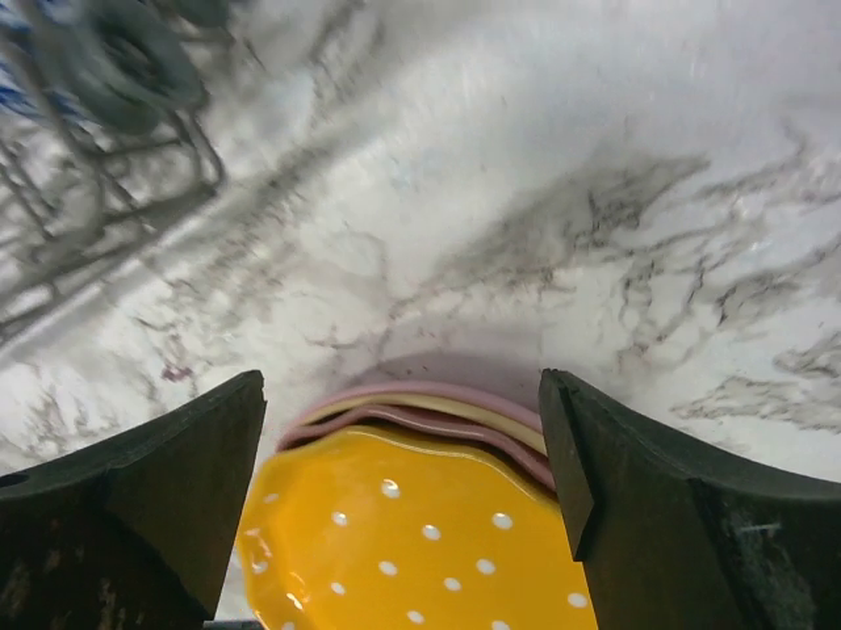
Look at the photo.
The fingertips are 3 inches off the work surface.
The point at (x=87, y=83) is 4 inches above the work surface.
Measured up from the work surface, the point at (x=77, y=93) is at 4 inches.
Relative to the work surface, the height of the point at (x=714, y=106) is 0 inches.
